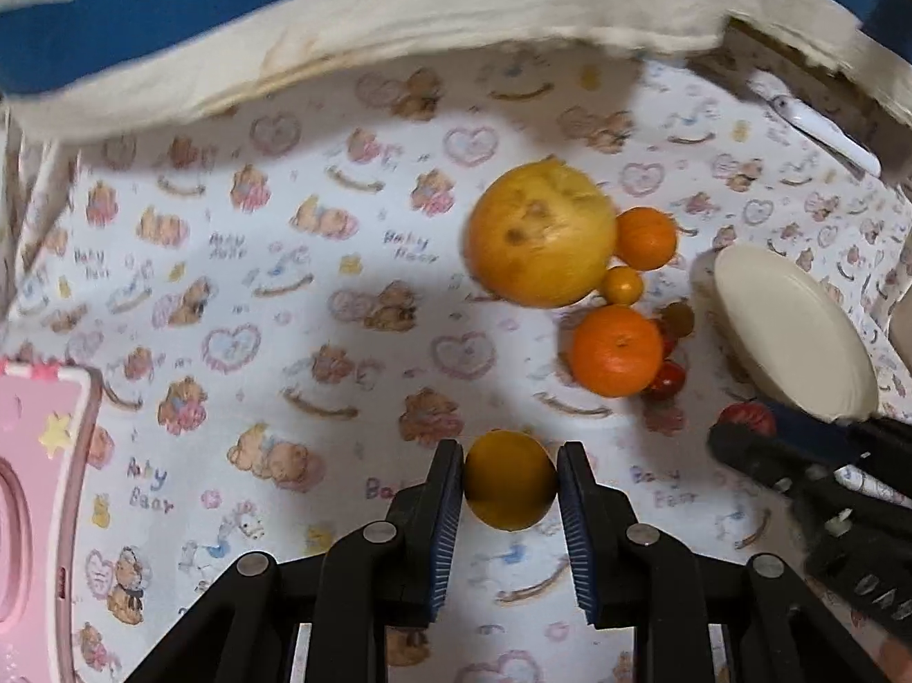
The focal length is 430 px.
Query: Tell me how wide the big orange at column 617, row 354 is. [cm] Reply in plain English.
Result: Maybe 4.9 centimeters.
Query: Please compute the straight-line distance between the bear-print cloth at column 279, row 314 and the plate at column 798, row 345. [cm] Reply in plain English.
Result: Just about 39.1 centimeters.
